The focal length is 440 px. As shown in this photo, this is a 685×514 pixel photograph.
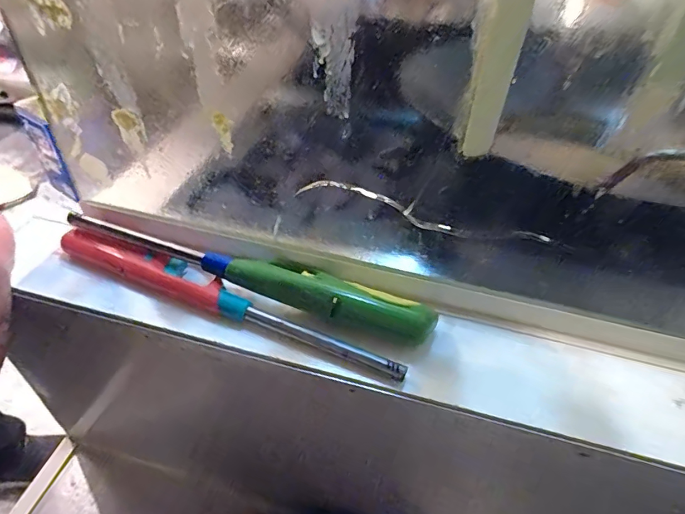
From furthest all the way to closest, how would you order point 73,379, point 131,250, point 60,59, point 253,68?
point 73,379
point 131,250
point 60,59
point 253,68

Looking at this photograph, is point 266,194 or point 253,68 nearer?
point 253,68

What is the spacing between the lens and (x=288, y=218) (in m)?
0.30

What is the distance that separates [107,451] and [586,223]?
1.694ft

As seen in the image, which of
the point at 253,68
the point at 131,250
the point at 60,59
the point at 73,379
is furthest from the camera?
the point at 73,379

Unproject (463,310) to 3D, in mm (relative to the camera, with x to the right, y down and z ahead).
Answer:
(86, 38, 312)

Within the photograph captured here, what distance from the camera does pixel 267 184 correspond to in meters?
0.29

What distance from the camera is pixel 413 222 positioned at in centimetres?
27.8

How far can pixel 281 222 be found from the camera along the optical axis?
0.31 meters

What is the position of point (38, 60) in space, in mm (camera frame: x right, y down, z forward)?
(-190, -123, 275)

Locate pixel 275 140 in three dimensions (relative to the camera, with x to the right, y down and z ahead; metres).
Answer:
(-0.040, -0.071, 0.268)

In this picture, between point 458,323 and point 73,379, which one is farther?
point 73,379

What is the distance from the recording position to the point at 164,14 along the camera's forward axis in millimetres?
234

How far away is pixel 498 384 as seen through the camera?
273 mm

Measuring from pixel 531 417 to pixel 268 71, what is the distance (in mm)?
248

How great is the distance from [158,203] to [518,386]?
0.28m

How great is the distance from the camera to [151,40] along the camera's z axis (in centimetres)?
24.7

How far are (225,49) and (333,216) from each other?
4.58 inches

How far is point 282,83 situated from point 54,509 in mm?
469

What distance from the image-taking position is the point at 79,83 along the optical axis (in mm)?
279

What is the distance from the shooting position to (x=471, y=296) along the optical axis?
304 millimetres

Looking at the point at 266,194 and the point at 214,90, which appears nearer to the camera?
the point at 214,90

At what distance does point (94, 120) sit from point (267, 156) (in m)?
0.12
